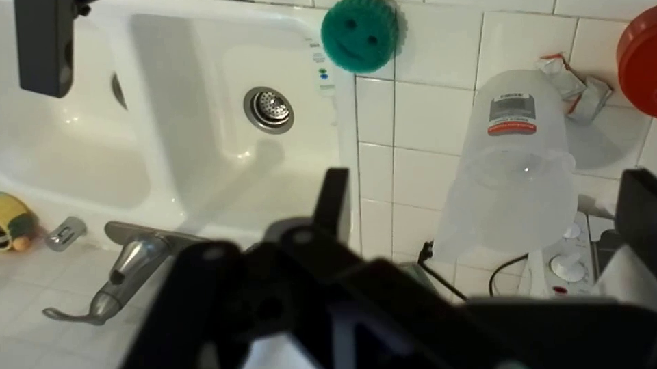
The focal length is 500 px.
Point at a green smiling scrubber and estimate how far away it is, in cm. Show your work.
Location: (358, 26)
Edges: (321, 32), (397, 32)
Size in the image = 397 − 321 = 76 px
Actual size ≈ 9.8 cm
Depth = focal length × actual size / size in the image = 500 × 9.8 / 76 = 64.5 cm
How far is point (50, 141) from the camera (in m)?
1.153
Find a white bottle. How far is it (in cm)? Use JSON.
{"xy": [510, 201], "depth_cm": 58.7}
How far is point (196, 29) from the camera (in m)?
0.960
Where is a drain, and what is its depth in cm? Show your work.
Location: (267, 105)
Edges: (245, 94), (291, 125)
Size in the image = √((291 − 245)² + (125 − 94)²) = 55 px
Actual size ≈ 11.4 cm
Depth = focal length × actual size / size in the image = 500 × 11.4 / 55 = 103.6 cm
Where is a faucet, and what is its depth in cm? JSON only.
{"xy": [146, 251], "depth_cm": 75.6}
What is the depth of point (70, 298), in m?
0.973
